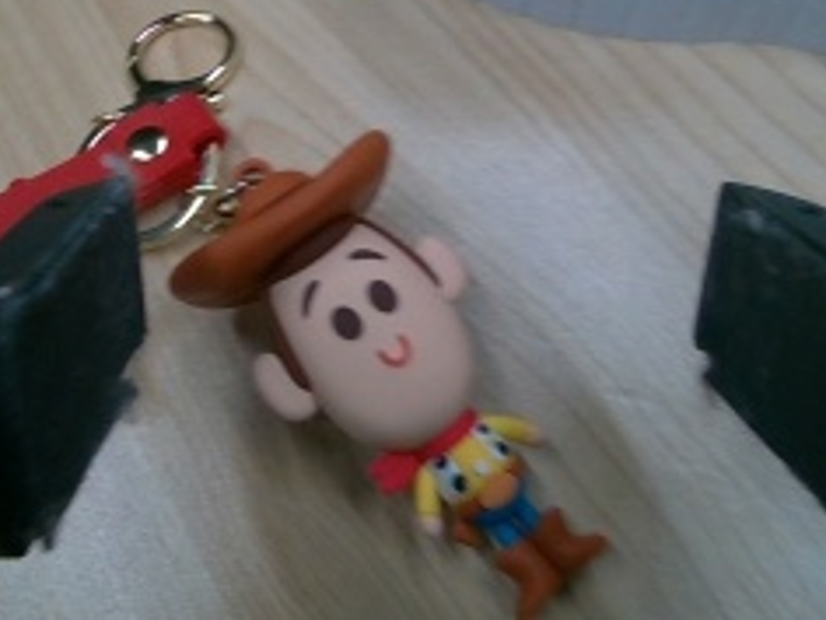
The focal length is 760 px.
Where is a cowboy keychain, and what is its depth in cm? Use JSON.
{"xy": [369, 366], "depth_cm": 10.2}
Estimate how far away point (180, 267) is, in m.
0.110
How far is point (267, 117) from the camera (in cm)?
15.2
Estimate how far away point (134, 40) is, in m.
0.165
